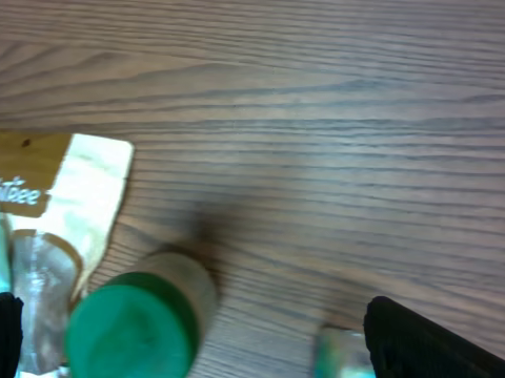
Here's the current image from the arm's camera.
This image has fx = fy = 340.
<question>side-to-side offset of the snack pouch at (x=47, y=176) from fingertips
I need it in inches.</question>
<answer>Something like 4.1 in to the left.</answer>
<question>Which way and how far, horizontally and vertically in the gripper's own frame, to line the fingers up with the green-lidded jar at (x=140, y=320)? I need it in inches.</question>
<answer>The gripper should go 1.2 in to the left and 2.2 in down.</answer>
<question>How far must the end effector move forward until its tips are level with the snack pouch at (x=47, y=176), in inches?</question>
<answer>Approximately 5.5 in.</answer>
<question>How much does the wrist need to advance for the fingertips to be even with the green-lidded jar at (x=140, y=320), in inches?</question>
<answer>2.0 in ahead.</answer>
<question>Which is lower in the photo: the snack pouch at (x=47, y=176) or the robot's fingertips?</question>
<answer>The robot's fingertips are lower in the photo.</answer>
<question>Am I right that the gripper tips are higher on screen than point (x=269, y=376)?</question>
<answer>Yes.</answer>
